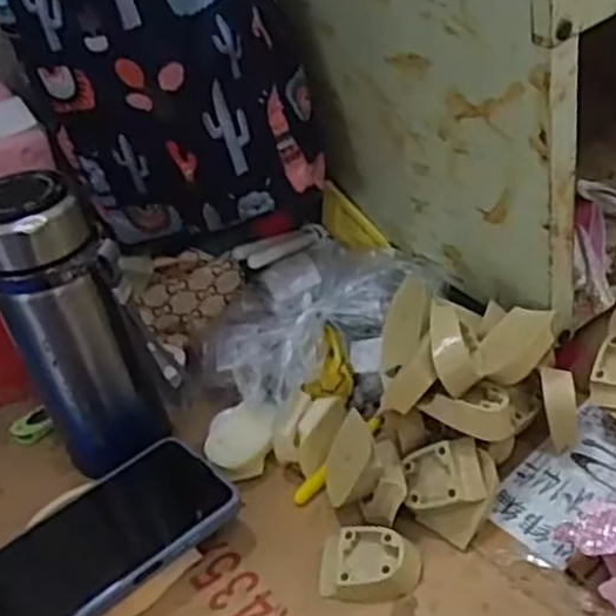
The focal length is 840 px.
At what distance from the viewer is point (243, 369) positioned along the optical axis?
0.563 metres

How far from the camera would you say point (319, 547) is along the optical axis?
0.502 meters

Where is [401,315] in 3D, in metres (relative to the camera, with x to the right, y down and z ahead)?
(0.063, 0.005, 0.542)

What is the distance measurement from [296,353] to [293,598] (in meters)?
0.163

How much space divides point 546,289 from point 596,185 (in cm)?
11.5

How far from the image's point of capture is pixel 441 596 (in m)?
0.462

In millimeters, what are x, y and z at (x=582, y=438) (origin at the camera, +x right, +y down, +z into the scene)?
(178, 84, 522)

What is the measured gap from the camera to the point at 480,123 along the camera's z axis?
488 mm

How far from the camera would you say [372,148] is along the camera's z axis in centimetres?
61.7

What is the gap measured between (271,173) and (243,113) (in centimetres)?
4.7

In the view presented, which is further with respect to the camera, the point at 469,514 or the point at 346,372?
the point at 346,372

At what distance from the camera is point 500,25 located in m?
0.426

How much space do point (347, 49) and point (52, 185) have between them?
21.9 cm

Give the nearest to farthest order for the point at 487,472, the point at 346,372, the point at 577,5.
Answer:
1. the point at 577,5
2. the point at 487,472
3. the point at 346,372

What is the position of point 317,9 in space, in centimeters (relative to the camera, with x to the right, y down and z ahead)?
(0.9, -20.1, 58.1)

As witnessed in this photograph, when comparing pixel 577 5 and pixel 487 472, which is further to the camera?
pixel 487 472

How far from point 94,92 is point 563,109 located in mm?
275

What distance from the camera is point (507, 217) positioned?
0.507 m

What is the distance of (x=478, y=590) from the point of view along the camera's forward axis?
0.461 metres

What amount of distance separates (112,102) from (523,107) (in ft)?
0.808

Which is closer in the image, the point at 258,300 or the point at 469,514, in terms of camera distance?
the point at 469,514

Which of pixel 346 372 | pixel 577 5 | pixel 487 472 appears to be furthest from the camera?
pixel 346 372

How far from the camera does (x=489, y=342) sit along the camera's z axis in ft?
1.636
